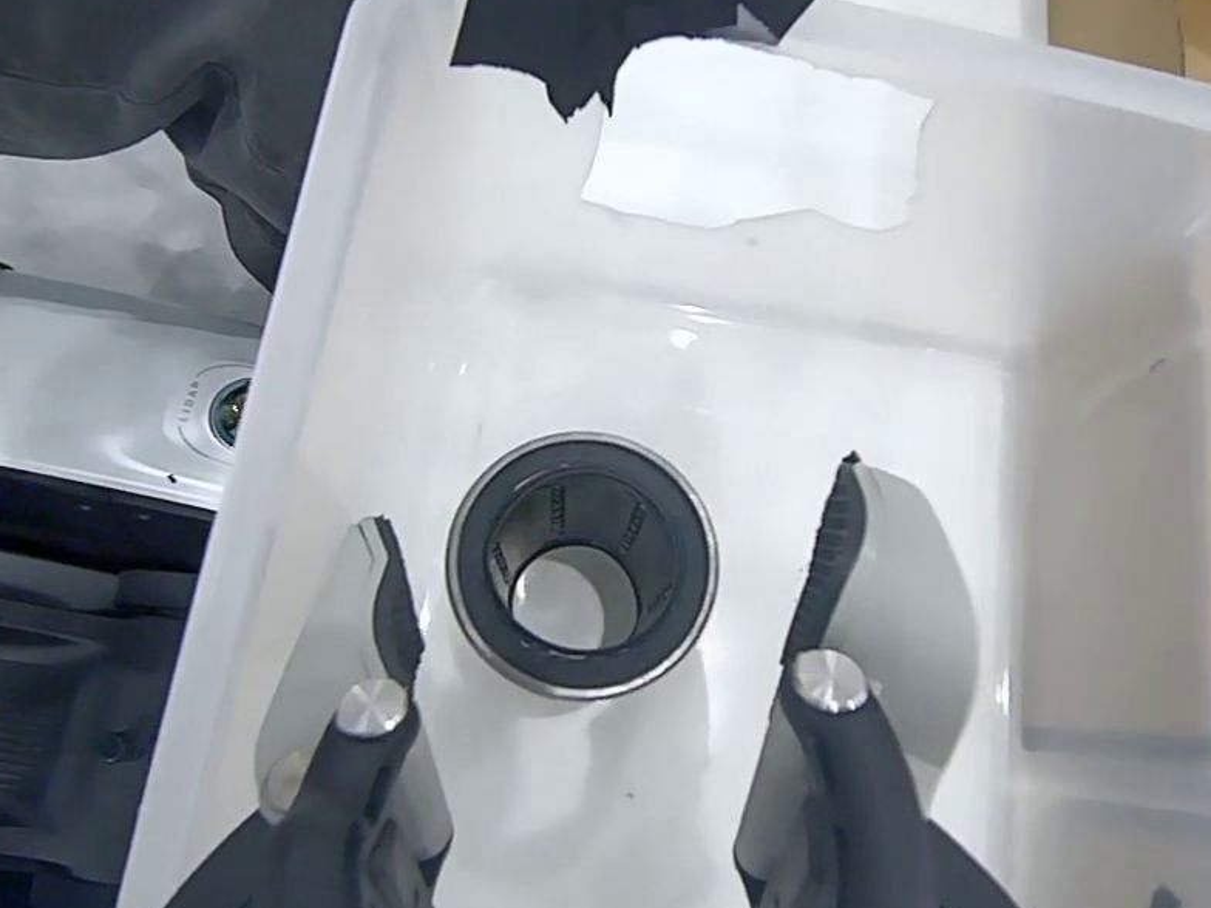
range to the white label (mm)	165
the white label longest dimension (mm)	70
